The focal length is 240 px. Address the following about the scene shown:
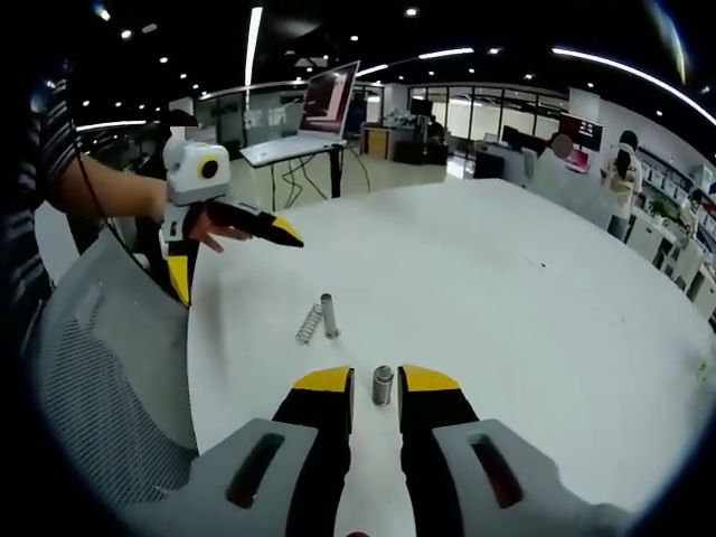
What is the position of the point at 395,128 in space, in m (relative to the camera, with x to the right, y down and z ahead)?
(0.601, -2.986, 4.525)

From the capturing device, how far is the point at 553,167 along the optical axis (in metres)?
0.795

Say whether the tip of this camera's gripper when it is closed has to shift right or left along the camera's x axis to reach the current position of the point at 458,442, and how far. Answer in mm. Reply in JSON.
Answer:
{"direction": "right", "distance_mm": 20}

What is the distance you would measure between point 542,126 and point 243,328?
611.5 cm

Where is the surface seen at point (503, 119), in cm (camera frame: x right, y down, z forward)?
(319.1, -343.1, 410.3)

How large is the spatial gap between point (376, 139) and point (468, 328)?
5184 millimetres

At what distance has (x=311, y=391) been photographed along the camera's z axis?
0.265ft

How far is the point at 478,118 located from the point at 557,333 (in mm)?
6087

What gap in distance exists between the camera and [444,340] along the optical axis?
253mm

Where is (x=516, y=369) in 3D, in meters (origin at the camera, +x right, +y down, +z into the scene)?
(0.166, 0.117, 0.209)

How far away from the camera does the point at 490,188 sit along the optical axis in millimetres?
815

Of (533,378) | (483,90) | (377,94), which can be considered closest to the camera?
(533,378)

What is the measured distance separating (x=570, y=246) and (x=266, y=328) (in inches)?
27.21

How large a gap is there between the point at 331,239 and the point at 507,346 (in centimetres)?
34.8

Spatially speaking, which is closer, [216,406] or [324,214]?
[216,406]

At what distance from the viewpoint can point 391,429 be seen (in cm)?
17.1

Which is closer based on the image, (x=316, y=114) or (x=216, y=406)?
(x=216, y=406)

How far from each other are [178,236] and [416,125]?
5.304 metres

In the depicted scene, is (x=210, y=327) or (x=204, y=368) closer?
(x=204, y=368)

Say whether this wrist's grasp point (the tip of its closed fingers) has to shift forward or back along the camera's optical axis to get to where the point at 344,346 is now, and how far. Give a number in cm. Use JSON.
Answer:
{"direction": "forward", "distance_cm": 12.5}

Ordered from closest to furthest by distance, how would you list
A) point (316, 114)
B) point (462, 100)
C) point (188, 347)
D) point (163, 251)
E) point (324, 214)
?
1. point (163, 251)
2. point (188, 347)
3. point (324, 214)
4. point (316, 114)
5. point (462, 100)

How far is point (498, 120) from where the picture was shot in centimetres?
418.9

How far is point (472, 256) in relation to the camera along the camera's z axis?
40.2 centimetres

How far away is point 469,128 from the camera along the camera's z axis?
186.01 inches

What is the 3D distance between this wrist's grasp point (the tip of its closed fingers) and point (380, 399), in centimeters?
8.5

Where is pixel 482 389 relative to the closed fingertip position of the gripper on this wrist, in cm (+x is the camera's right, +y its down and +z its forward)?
(11.2, 6.4, 7.1)

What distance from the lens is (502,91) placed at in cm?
376.7
